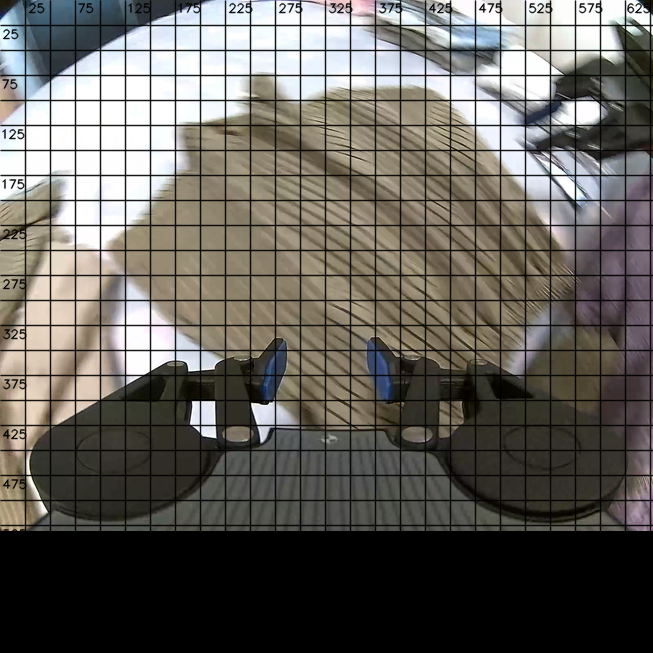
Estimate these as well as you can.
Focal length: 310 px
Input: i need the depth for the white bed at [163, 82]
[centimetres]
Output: 48.4 cm
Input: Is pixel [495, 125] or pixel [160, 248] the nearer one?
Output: pixel [160, 248]
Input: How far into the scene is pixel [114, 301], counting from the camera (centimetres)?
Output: 25.8 cm
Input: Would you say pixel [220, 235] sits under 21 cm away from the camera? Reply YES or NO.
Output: NO
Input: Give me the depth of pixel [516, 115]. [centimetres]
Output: 45.2 cm
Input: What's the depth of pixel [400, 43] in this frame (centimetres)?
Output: 57.9 cm
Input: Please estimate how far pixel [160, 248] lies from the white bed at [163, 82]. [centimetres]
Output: 47.3 cm
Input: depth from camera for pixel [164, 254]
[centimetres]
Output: 27.0 cm
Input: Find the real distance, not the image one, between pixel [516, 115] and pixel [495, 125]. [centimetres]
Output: 10.0 cm
